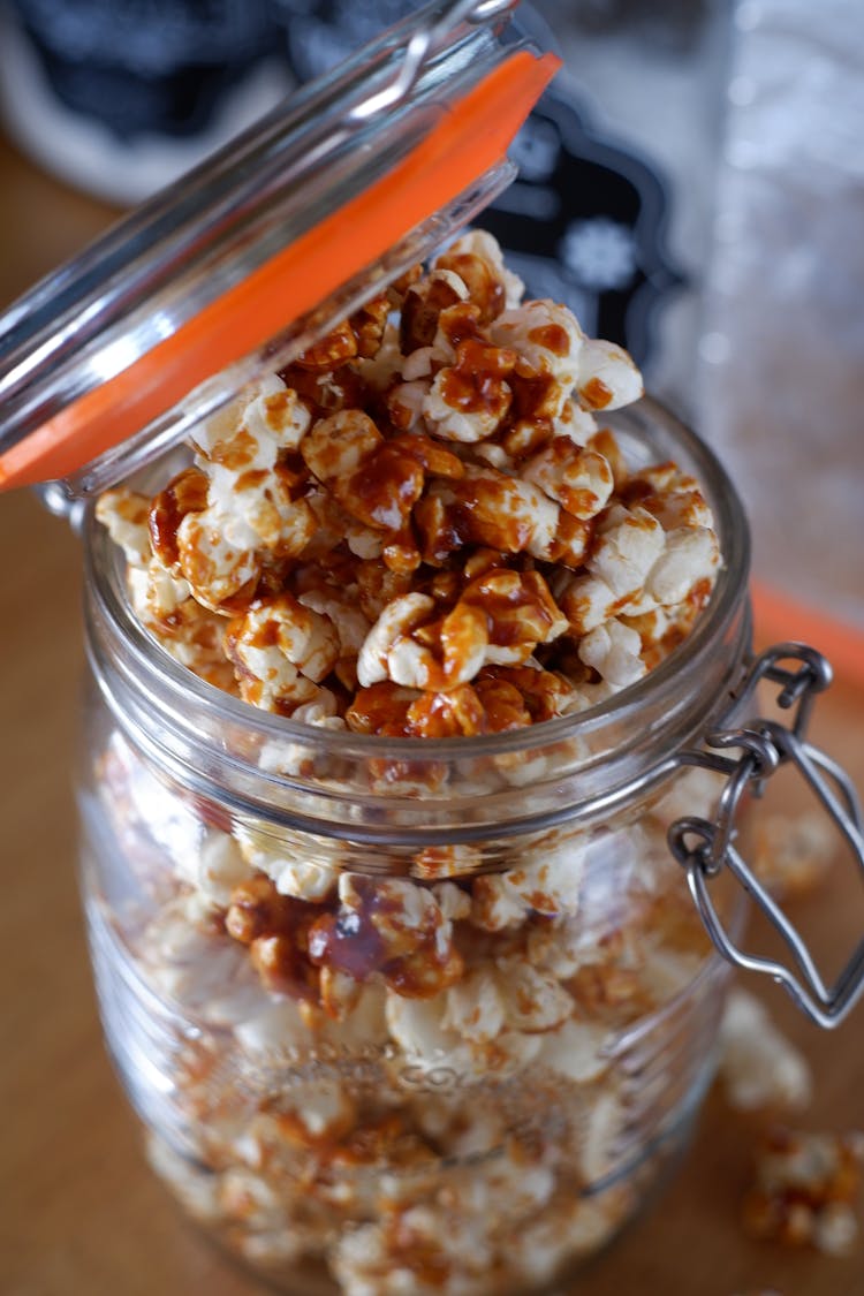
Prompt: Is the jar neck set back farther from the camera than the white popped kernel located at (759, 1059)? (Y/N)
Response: N.

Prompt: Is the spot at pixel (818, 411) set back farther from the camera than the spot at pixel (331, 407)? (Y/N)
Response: Y.

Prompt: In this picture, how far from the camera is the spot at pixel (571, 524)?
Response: 0.30 m.

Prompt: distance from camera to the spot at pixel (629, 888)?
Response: Around 0.32 m.

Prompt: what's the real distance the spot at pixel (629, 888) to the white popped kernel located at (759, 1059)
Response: They're about 0.09 m apart.

